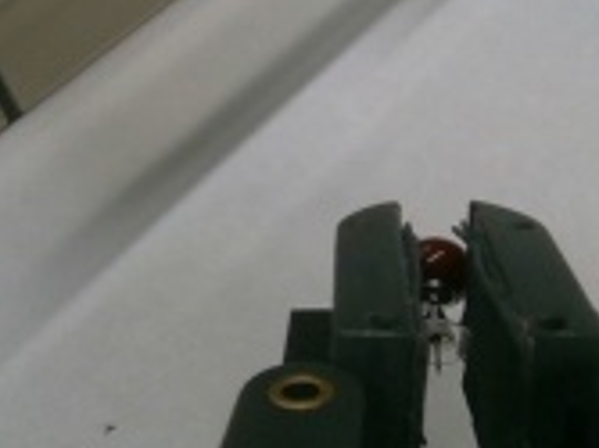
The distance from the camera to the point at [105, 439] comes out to 13.6 cm.
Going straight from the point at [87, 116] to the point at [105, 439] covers 6.6 cm.
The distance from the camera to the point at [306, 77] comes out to 16.9 cm.
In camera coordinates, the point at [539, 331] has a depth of 7.5 cm.
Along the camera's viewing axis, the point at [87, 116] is 16.4 cm out.
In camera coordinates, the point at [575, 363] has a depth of 7.4 cm.
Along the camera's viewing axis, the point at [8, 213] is 15.4 cm out.
